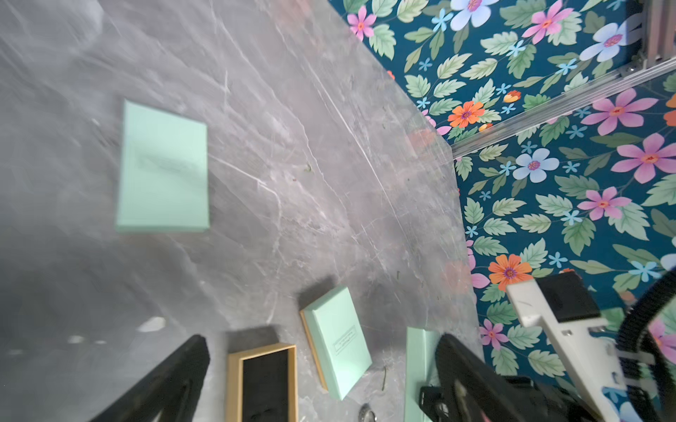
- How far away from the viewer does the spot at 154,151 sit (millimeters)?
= 159
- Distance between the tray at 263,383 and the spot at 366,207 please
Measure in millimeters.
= 238
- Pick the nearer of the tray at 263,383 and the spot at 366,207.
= tray at 263,383
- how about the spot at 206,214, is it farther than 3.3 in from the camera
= yep
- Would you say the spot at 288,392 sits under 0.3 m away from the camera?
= yep
